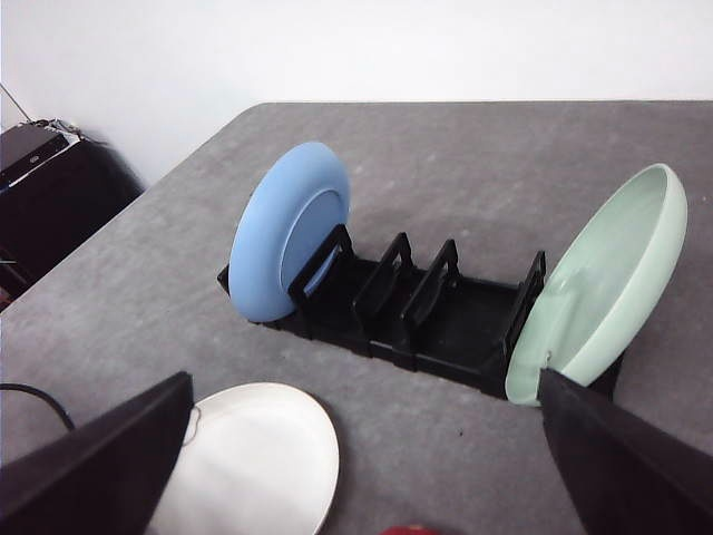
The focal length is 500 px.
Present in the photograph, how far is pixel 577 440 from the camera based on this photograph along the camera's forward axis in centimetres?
10.3

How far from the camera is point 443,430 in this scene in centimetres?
43.1

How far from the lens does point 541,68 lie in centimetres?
72.1

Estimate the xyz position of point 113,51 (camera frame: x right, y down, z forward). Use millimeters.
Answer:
(-639, -541, 1279)

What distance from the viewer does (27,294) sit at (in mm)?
819

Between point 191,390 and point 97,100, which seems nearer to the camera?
point 191,390

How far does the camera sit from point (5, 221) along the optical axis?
1.465m

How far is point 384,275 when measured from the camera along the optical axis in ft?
1.719

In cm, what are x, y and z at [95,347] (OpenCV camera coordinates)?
(-35.5, 10.7, 66.4)

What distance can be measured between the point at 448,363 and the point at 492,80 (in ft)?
1.667

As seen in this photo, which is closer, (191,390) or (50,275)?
(191,390)

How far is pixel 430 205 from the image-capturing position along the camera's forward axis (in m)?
0.657

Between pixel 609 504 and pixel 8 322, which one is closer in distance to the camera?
pixel 609 504

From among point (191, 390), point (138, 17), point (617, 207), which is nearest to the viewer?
point (191, 390)

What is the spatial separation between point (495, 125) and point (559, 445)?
2.275 feet

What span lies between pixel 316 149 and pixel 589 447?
43.0cm

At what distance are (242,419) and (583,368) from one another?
0.330 m

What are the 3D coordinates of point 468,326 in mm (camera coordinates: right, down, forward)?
(100, 59, 494)

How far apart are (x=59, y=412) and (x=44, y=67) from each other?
1.385 meters

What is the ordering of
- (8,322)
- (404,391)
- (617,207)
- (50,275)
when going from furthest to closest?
(50,275)
(8,322)
(404,391)
(617,207)

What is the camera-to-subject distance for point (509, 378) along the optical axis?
0.412 metres

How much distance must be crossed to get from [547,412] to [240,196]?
2.542ft

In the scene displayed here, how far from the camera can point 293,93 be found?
3.384ft
